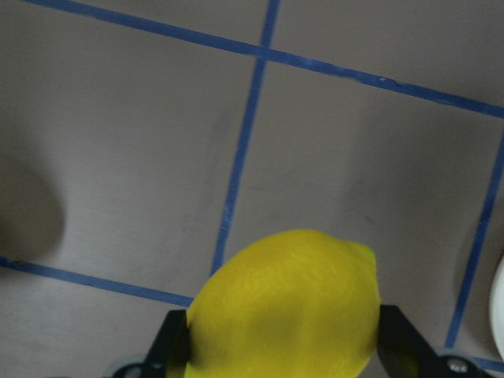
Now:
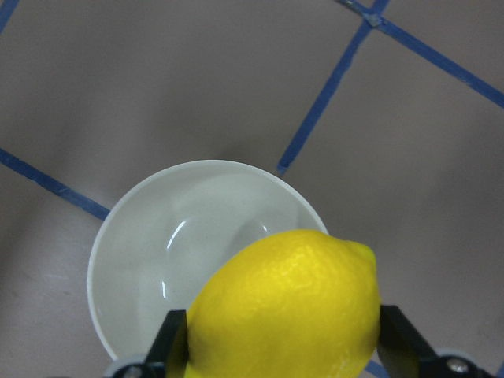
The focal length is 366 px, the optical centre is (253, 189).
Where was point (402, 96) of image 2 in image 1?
[44, 45]
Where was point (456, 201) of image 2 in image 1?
[124, 121]
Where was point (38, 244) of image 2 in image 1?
out of view
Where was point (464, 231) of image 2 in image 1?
[141, 145]
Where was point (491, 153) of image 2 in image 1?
[140, 69]
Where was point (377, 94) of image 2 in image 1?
[21, 50]
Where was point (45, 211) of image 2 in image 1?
out of view
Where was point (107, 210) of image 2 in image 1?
out of view
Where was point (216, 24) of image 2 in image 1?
out of view
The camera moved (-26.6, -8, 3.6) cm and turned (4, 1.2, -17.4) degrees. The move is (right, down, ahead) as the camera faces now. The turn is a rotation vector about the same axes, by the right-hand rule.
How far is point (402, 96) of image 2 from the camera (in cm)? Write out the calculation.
In image 1: (44, 45)
Lens distortion: small
Without the rotation = (44, 45) rotated by (-4, -1.2, 17.4) degrees = (88, 17)
Disparity in x = 88 - 402 = -314 px
Pixels from centre = 88 - 253 = -165 px
Depth = (focal length * move right - pixels from centre * move ahead) / disparity = (366 * (-26.6) - (-165) * 3.6) / (-314) = (-9735.6 - (-594)) / (-314) = -9141.6 / (-314) = 29.1 cm
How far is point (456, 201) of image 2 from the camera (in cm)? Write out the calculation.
In image 1: (124, 121)
Lens distortion: small
Without the rotation = (124, 121) rotated by (-4, -1.2, 17.4) degrees = (140, 110)
Disparity in x = 140 - 456 = -316 px
Pixels from centre = 140 - 253 = -113 px
Depth = (focal length * move right - pixels from centre * move ahead) / disparity = (366 * (-26.6) - (-113) * 3.6) / (-316) = (-9735.6 - (-406.8)) / (-316) = -9328.8 / (-316) = 29.5 cm
